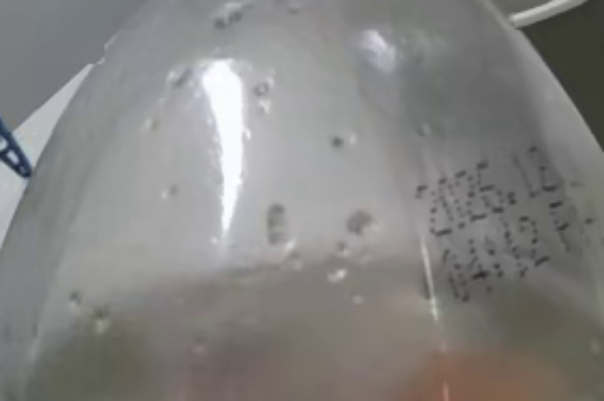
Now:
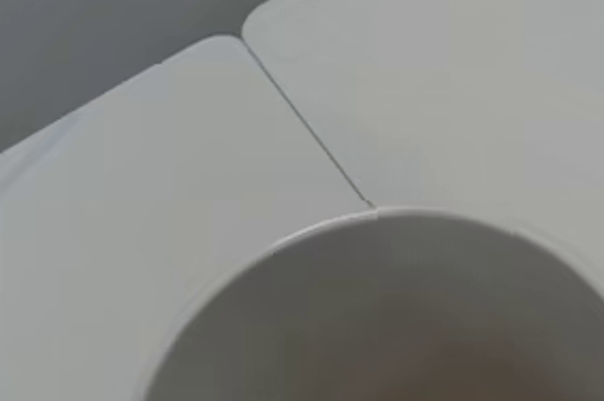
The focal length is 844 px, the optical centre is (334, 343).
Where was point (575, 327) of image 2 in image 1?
out of view
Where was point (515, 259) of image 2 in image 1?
out of view
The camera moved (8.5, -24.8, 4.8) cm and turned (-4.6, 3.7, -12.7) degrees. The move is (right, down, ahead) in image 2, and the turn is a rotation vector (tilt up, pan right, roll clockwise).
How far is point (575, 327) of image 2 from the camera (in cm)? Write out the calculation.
In image 1: out of view, so can't triangulate
Estimated depth ≈ 34.8 cm
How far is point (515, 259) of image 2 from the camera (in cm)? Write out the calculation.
In image 1: out of view, so can't triangulate
Estimated depth ≈ 35.2 cm
